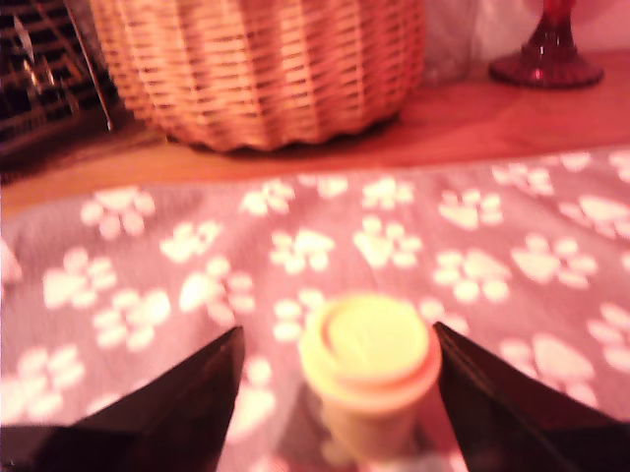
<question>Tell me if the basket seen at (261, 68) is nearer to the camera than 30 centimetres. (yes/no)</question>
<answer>yes</answer>
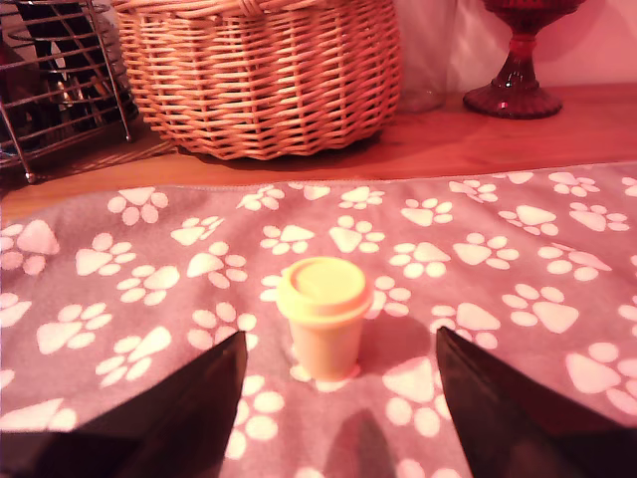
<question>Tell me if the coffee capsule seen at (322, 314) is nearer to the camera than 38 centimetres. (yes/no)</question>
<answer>yes</answer>
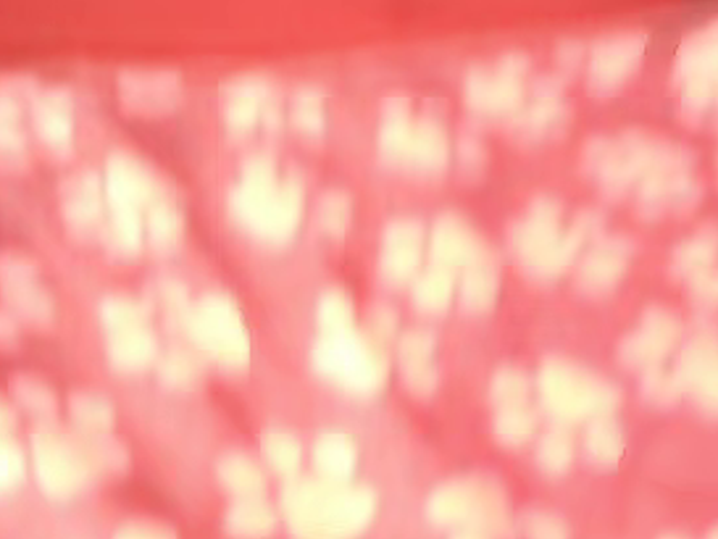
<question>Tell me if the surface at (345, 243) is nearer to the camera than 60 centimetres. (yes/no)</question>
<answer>yes</answer>
